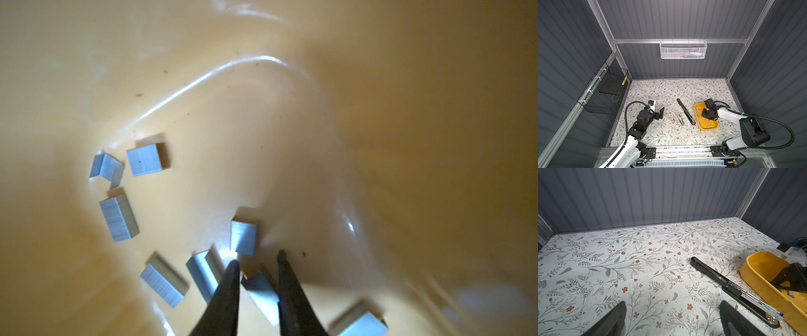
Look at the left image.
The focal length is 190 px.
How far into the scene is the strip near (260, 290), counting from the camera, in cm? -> Roughly 9.2 cm from the viewpoint.
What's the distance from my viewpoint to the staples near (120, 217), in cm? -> 10.3 cm from the camera.
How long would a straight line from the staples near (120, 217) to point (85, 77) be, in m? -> About 0.068 m, straight-line.
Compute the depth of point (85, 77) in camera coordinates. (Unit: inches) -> Close to 3.6 in.
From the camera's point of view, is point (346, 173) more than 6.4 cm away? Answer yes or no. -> yes
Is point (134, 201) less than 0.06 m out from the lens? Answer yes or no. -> no
